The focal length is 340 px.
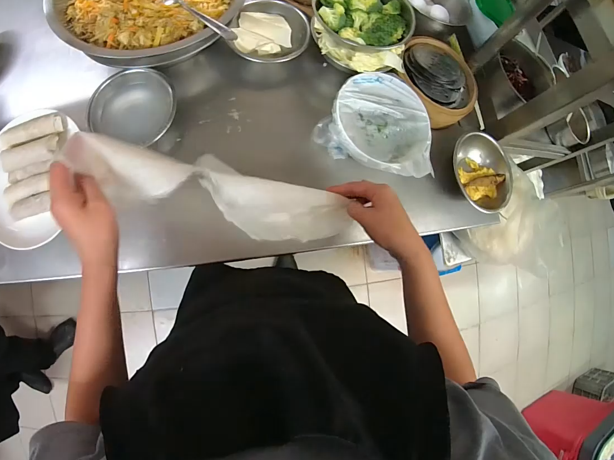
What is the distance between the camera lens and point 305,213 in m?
0.465

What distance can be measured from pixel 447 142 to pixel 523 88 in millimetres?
272

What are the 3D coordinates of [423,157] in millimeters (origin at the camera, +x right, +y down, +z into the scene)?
(191, -114, 523)

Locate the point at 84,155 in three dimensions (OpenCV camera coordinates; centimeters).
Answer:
(-23.7, -8.3, 30.7)

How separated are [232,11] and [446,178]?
1.579ft

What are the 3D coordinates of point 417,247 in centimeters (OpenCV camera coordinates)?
(13.4, 2.1, 39.9)

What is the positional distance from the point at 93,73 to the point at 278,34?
36.0cm

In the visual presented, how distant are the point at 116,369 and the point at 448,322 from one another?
38.8 centimetres

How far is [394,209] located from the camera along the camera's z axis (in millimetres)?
421

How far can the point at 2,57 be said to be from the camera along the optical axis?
462 mm

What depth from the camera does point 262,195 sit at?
43.9 cm

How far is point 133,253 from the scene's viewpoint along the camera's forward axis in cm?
50.1

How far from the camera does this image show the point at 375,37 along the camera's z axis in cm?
46.7

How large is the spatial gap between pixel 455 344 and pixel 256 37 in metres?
0.567

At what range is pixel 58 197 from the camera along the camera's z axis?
0.281 metres

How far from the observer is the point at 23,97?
47.2 centimetres

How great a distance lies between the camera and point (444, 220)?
0.602 m

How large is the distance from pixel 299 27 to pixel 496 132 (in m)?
0.435
